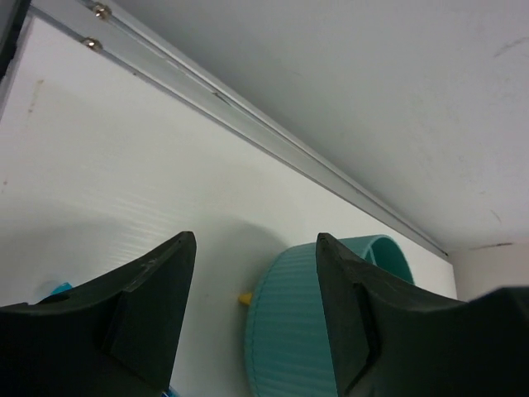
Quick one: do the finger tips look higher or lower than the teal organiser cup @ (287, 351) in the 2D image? higher
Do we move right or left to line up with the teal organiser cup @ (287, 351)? right
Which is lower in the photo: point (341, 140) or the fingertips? the fingertips
